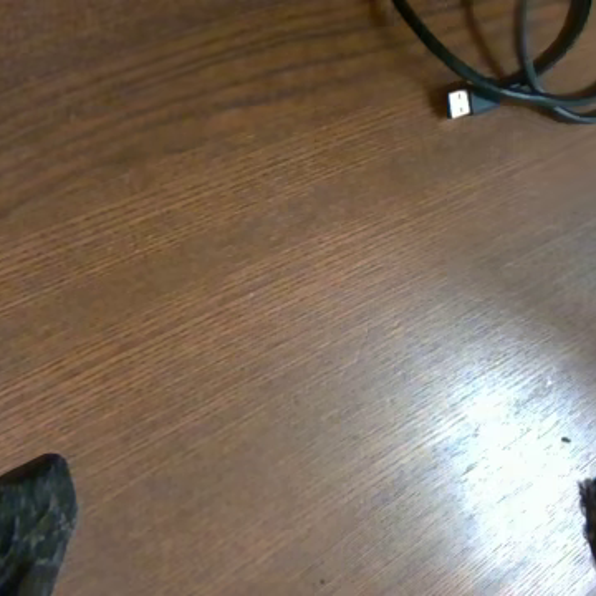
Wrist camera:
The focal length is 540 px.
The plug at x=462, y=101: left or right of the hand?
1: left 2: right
2
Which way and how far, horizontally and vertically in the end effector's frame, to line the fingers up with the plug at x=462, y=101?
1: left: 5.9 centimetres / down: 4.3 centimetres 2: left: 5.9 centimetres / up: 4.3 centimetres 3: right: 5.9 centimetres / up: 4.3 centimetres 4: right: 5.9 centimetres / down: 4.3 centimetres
3
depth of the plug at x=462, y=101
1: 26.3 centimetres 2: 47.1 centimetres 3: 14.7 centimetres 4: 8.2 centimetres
1
